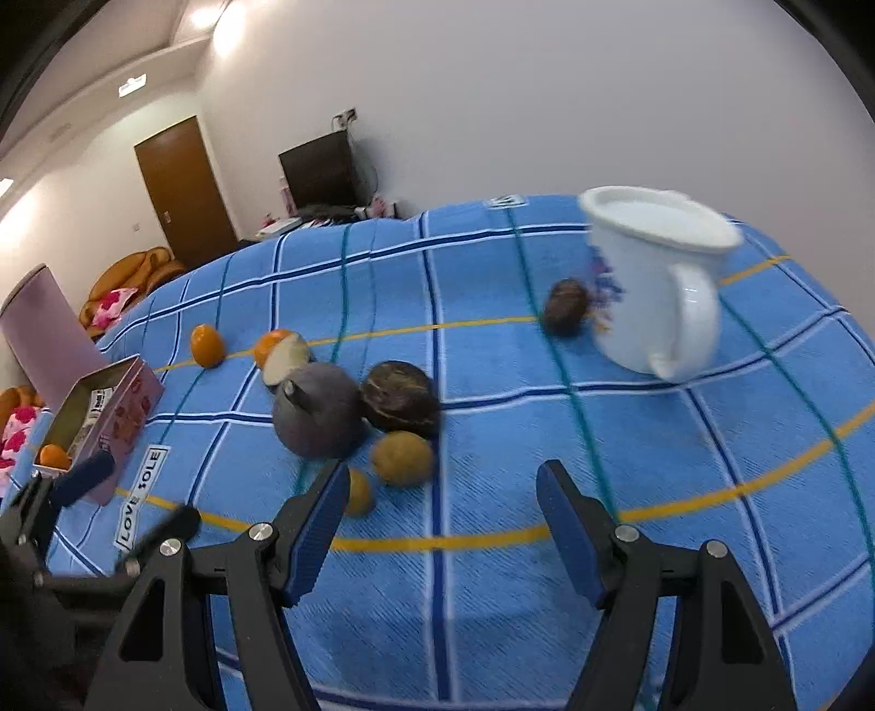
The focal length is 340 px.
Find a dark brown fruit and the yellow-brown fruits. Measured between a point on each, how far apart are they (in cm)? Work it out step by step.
Dark brown fruit: pixel (401, 404), depth ≈ 16.2 cm
Yellow-brown fruits: pixel (403, 458), depth ≈ 14.8 cm
Offset in the image plane ≈ 2.3 cm
Depth offset = 16.2 − 14.8 = 1.4 cm
Distance = √(offset in the image plane² + depth offset²) = √(2.3² + 1.4²) = 2.7 cm
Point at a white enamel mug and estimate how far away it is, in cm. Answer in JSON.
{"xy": [657, 284], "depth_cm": 14.0}
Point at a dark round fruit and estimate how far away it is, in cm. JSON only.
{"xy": [567, 306], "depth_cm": 20.4}
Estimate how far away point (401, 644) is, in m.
0.10
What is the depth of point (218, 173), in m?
2.94
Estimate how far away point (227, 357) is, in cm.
28.0
